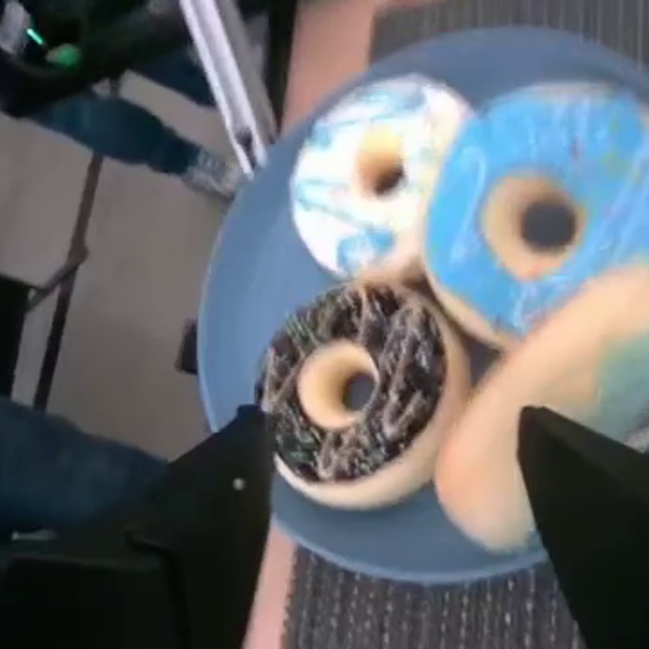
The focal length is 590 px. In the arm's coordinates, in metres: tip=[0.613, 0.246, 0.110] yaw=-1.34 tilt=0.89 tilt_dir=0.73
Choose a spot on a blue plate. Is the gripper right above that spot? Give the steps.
Blue plate: pixel (399, 541)
Going straight down, the gripper lands at: (535, 489)
Error right in the image ≈ -0.039 m
Error up in the image ≈ -0.016 m
Image right, in the arm's axes = (cos(yaw), sin(yaw)) = (cos(-1.34), sin(-1.34)) = (0.229, -0.973)
Image up, in the arm's axes = (-sin(yaw), cos(yaw)) = (0.973, 0.229)
Move = error right * image right + error up * image up = -0.039 * (0.229, -0.973) + (-0.016) * (0.973, 0.229) = (-0.024, 0.034) m
Target = tip + move = (0.613, 0.246) + (-0.024, 0.034) = (0.589, 0.280) m
Length of the move = sqrt((-0.024)^2 + 0.034^2) = 0.042 m
Lined up (within 0.02 m)? 0.042 >= 0.02, so no
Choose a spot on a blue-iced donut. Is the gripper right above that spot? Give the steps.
Blue-iced donut: pixel (563, 201)
Going straight down, the gripper lands at: (535, 489)
Error right in the image ≈ 0.028 m
Error up in the image ≈ 0.077 m
Image right, in the arm's axes = (cos(yaw), sin(yaw)) = (cos(-1.34), sin(-1.34)) = (0.229, -0.973)
Image up, in the arm's axes = (-sin(yaw), cos(yaw)) = (0.973, 0.229)
Move = error right * image right + error up * image up = 0.028 * (0.229, -0.973) + 0.077 * (0.973, 0.229) = (0.081, -0.010) m
Target = tip + move = (0.613, 0.246) + (0.081, -0.010) = (0.694, 0.236) m
Length of the move = sqrt(0.081^2 + (-0.010)^2) = 0.082 m
Lined up (within 0.02 m)? 0.082 >= 0.02, so no
